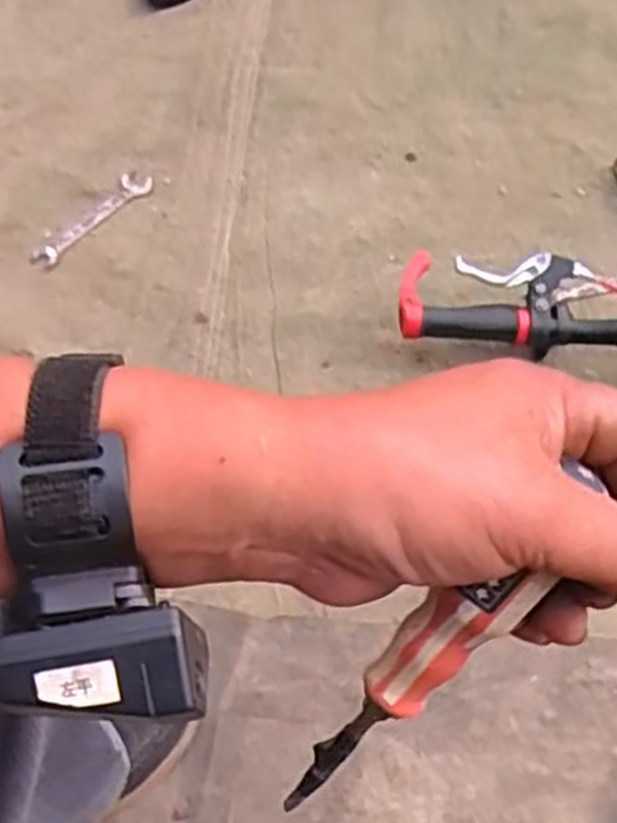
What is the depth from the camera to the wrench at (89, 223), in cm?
95.5
